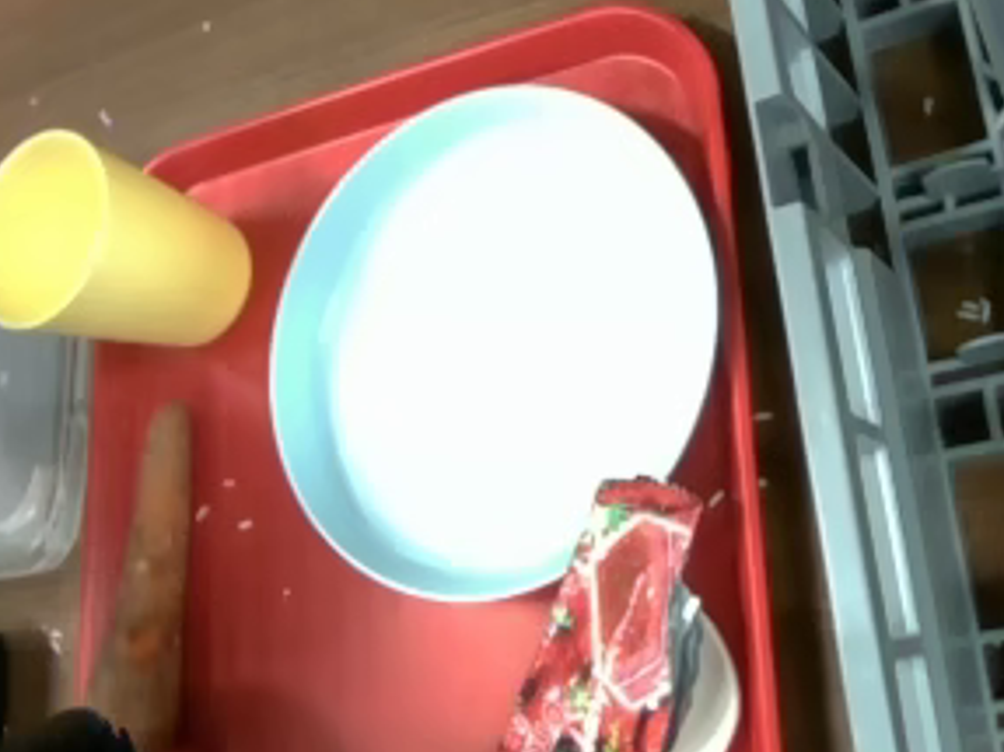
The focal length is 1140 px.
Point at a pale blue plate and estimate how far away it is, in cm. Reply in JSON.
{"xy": [491, 341], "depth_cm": 41.8}
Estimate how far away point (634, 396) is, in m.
0.385
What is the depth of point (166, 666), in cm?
43.5
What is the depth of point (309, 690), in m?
0.422
